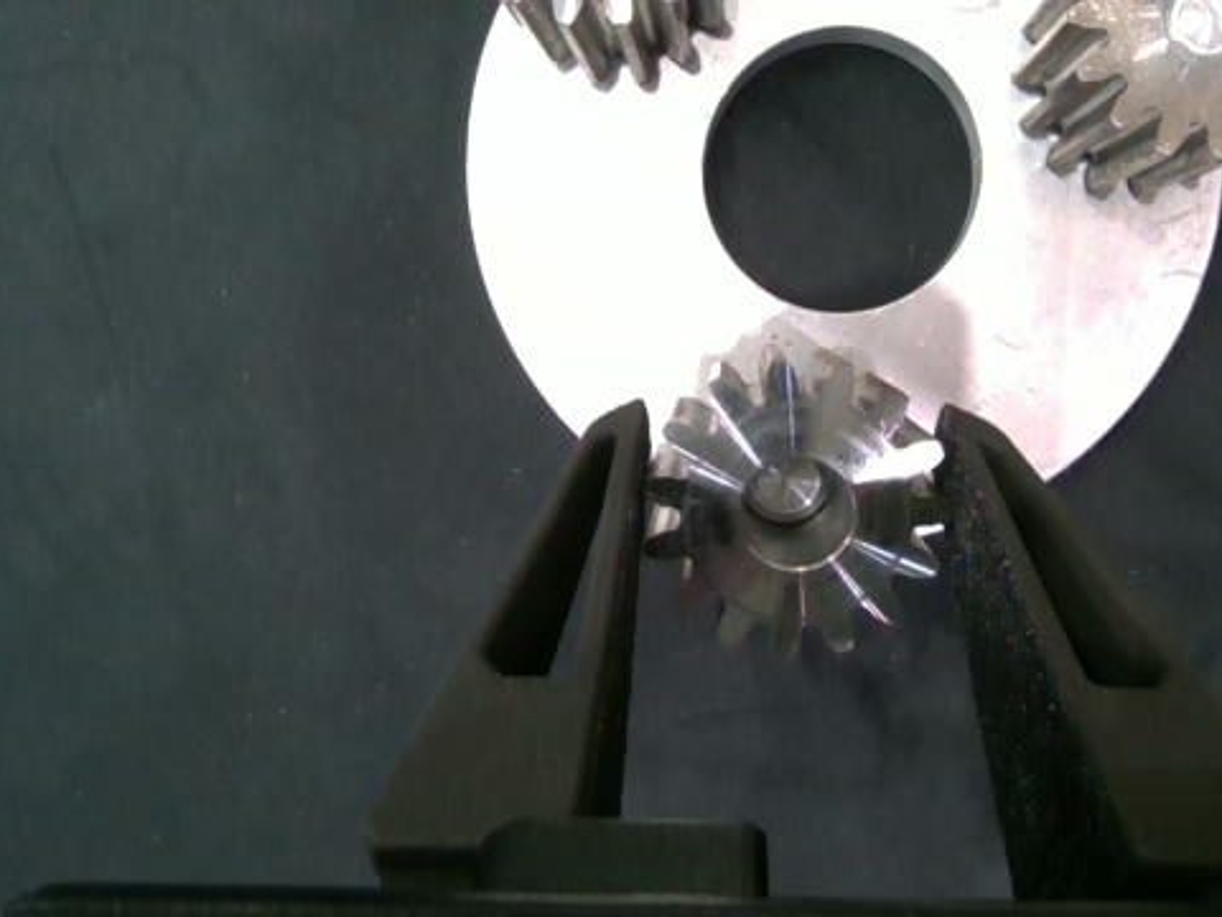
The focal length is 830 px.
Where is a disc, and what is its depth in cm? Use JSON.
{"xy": [1034, 334], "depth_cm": 15.2}
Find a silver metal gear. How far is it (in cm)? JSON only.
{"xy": [1169, 77], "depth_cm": 11.6}
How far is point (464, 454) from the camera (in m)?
0.17
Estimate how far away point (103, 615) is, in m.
0.17
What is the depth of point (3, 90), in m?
0.16
